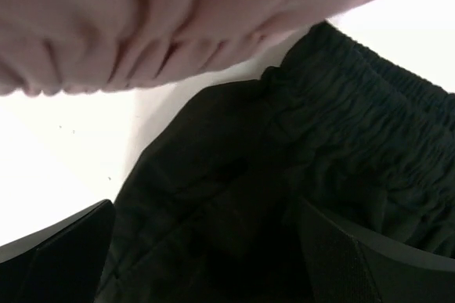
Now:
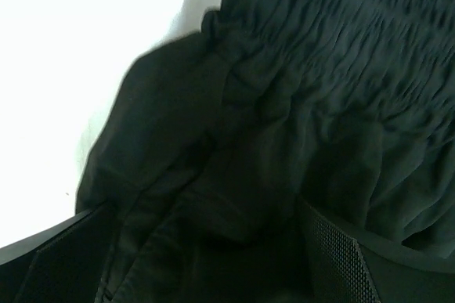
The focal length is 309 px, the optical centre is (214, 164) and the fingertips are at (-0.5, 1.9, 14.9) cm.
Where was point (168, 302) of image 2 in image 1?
[160, 297]
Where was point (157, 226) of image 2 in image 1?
[174, 228]
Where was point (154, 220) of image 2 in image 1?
[173, 222]
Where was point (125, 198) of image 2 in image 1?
[157, 196]
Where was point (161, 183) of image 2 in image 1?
[191, 190]
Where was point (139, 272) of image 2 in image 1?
[147, 264]
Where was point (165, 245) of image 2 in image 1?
[174, 247]
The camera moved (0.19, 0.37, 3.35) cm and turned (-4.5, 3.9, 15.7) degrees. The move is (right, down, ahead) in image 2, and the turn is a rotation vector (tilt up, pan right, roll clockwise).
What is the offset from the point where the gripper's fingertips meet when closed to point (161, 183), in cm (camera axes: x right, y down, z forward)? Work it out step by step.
Match in image 1: (191, 190)
Lens distortion: small
Corrected for the turn = (191, 190) rotated by (4.5, -3.9, -15.7) degrees = (175, 174)
Shift in x = 175 − 161 = 14 px
Pixels from centre = 175 − 214 = -39 px
Depth = (focal length × move right − pixels from centre × move ahead) ÷ shift = (309 × 0.19 − (-39) × 3.35) ÷ 14 = (58.71 − (-130.65)) ÷ 14 = 189.36 ÷ 14 = 13.5 cm
Right of the camera = (x − centre x) × depth ÷ focal length = (161 − 214) × 13.5 ÷ 309 = -2.3 cm
Down from the camera = (y − centre y) × depth ÷ focal length = (183 − 164) × 13.5 ÷ 309 = 0.8 cm
From the fingertips = (right, down, depth) − fingertips = (-2.3, 0.8, 13.5) − (-0.5, 1.9, 14.9) = (-1.8, -1.1, -1.4) cm
Between the fingers? maybe
